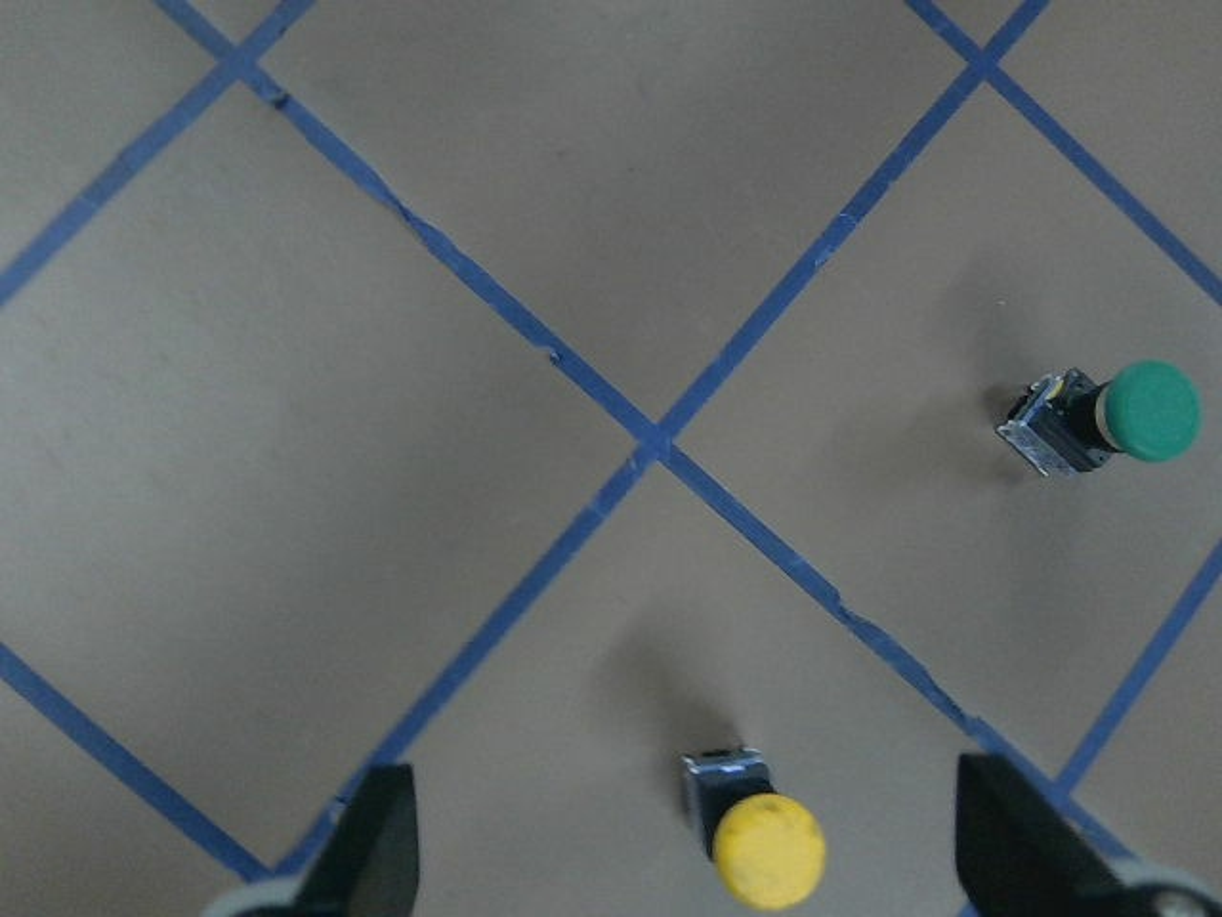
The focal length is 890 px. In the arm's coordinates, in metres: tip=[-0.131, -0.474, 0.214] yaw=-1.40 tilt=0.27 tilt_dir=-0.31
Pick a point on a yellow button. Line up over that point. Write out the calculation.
Yellow button: pixel (770, 849)
Going straight down, the gripper lands at: (581, 661)
Gap right in the picture ≈ 0.057 m
Gap up in the picture ≈ -0.057 m
Picture right, in the arm's axes = (cos(yaw), sin(yaw)) = (cos(-1.40), sin(-1.40)) = (0.170, -0.985)
Picture up, in the arm's axes = (-sin(yaw), cos(yaw)) = (0.985, 0.170)
Move = gap right · picture right + gap up · picture up = 0.057 · (0.170, -0.985) + (-0.057) · (0.985, 0.170) = (-0.046, -0.066) m
Target = tip + move = (-0.131, -0.474) + (-0.046, -0.066) = (-0.177, -0.540) m
Length of the move = √((-0.046)² + (-0.066)²) = 0.080 m
Lined up already (within 0.02 m)? 0.080 ≥ 0.02, so no
